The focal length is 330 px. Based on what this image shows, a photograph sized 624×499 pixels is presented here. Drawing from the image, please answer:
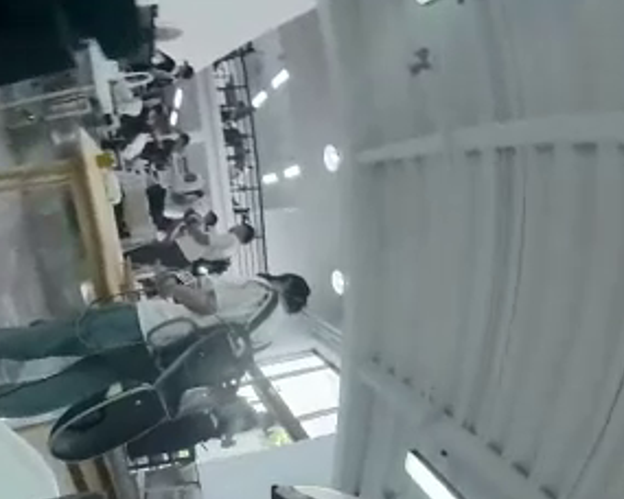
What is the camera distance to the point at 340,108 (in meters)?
2.864

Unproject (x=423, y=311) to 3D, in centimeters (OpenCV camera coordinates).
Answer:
(88.4, 45.9, 268.2)

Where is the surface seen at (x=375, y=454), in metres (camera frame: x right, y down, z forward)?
(0.799, 2.091, 3.227)

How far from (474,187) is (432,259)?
61.0 cm

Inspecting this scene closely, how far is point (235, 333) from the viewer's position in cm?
115.6

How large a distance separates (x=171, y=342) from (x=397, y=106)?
8.014ft

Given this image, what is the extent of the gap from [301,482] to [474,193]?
382.2 centimetres

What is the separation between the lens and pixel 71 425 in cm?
85.2

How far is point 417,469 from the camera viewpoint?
2172 millimetres

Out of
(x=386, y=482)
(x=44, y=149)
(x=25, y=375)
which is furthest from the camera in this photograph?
(x=386, y=482)

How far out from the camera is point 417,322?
2739mm

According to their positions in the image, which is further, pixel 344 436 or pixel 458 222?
pixel 344 436

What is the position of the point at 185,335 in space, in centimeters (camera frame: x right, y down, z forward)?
(-43.5, 29.9, 107.4)

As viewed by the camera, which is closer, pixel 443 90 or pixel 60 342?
pixel 60 342

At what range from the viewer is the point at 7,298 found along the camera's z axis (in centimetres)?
131.0

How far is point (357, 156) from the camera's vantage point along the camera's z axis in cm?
286.5

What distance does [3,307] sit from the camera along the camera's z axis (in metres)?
1.241

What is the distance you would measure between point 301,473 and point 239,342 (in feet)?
12.415

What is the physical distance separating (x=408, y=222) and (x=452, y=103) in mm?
921

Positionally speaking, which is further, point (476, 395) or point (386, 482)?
point (386, 482)

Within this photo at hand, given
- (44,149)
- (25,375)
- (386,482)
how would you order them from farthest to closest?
(386,482), (44,149), (25,375)

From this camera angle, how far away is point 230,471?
3.714 metres

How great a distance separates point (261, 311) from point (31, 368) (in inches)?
38.71
